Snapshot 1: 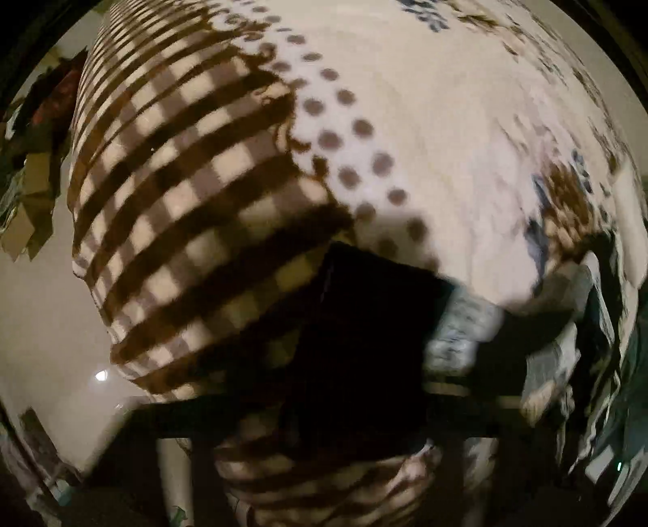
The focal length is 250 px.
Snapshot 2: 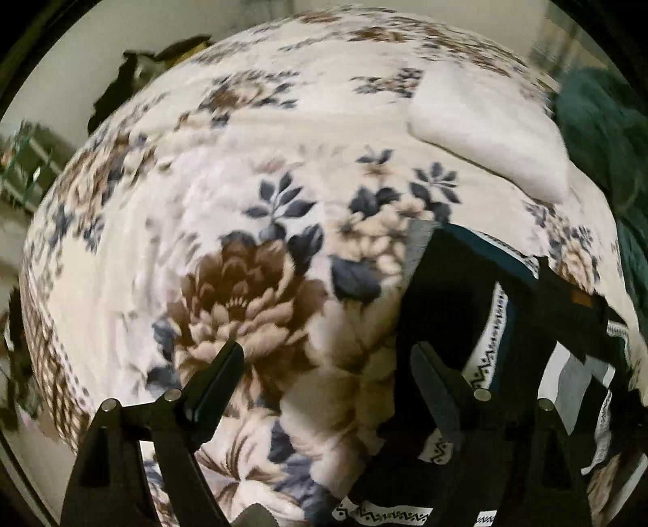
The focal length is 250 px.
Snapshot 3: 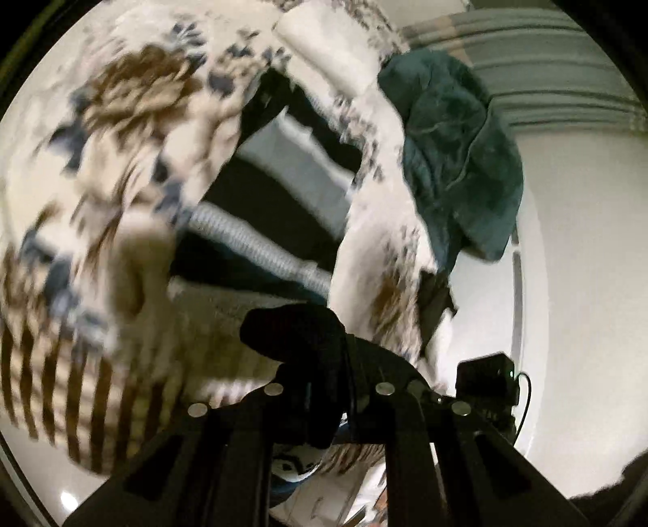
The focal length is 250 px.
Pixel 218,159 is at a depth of 0.239 m.
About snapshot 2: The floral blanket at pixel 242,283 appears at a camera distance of 0.202 m.
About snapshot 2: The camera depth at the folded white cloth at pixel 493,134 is 0.229 m.
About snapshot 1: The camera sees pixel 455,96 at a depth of 0.111 m.
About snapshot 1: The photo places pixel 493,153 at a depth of 0.116 m.
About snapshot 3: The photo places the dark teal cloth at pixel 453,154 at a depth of 0.770 m.
